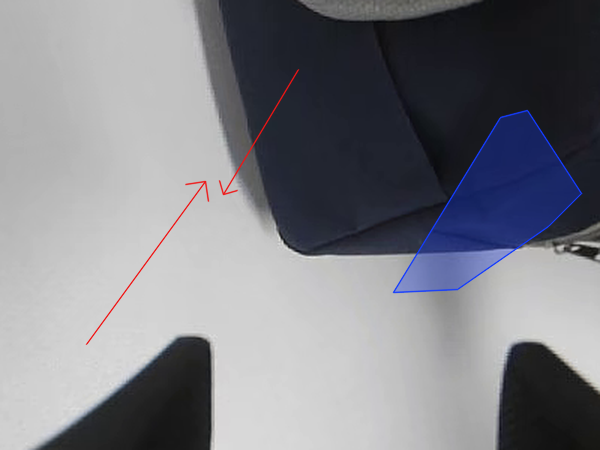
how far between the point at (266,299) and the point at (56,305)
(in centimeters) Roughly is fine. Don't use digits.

Ten centimetres.

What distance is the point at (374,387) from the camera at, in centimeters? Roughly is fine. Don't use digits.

Forty centimetres.

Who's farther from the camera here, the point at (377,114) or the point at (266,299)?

The point at (266,299).

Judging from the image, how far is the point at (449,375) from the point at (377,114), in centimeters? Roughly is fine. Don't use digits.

Twenty-two centimetres.

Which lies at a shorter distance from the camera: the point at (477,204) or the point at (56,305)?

The point at (477,204).

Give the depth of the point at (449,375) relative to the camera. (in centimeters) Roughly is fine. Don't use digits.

Forty-one centimetres.

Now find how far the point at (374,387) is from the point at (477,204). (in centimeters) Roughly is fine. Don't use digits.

Twenty-one centimetres.

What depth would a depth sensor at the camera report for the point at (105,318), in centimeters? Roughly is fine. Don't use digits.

Thirty-six centimetres.

